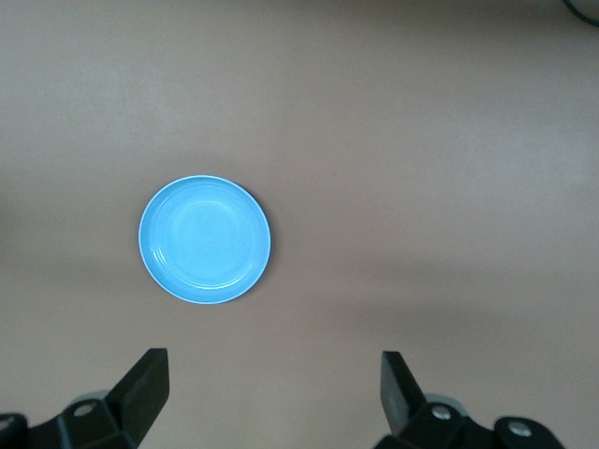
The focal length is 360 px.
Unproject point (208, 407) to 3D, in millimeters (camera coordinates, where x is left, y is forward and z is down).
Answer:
(159, 611, 308)

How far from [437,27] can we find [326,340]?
0.511 m

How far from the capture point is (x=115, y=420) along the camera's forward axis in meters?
0.110

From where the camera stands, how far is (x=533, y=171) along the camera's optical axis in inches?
22.11

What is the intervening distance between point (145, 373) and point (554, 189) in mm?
641

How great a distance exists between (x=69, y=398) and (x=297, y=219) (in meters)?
0.490

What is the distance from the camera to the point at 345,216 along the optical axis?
1.859 ft

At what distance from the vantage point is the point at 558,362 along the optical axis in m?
0.606

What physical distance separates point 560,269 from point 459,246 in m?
0.174

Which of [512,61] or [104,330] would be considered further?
[104,330]

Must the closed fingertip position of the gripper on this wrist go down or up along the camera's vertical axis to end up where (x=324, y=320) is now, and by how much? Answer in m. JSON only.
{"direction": "down", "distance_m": 0.094}

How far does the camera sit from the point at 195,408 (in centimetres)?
61.1

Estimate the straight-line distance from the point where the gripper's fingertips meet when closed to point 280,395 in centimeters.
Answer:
50.0

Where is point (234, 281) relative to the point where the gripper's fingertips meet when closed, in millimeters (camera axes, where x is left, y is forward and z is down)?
(95, 405, 27)

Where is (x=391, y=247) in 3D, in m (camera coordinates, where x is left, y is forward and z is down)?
(-0.142, 0.575, 0.034)

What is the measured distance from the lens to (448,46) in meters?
0.532

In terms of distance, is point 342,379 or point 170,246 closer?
point 170,246

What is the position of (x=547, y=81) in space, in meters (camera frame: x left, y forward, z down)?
(-0.371, 0.542, -0.218)

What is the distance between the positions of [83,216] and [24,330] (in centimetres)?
21.8

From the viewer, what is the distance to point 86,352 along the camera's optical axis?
592 mm

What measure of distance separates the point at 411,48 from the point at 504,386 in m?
0.573

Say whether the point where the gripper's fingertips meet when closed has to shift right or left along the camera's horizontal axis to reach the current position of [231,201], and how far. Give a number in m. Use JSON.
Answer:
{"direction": "left", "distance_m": 0.096}

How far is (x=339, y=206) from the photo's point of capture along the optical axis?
56.4 cm

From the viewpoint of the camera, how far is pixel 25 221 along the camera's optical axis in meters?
0.558
